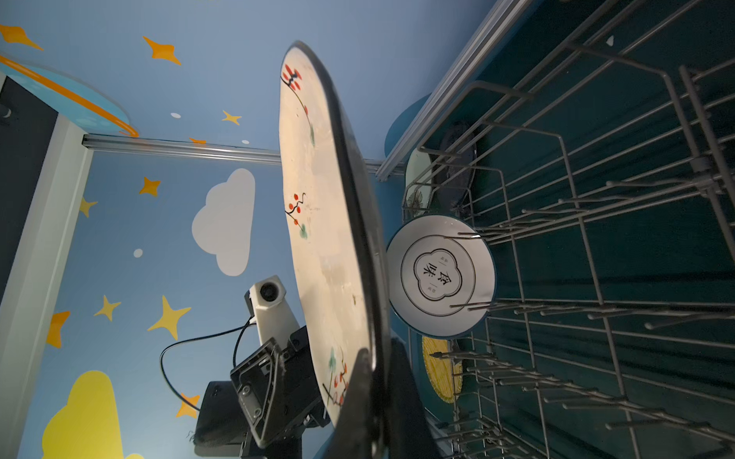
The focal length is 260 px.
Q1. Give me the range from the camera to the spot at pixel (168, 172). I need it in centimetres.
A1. Roughly 77.3 centimetres.

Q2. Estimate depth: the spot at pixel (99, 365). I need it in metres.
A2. Depth: 0.663 metres.

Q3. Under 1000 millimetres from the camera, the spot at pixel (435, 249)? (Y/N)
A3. Y

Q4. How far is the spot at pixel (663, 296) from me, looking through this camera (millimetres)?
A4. It's 264 millimetres away.

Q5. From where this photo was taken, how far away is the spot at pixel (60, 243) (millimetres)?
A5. About 668 millimetres.

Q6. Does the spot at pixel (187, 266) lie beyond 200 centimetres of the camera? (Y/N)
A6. N

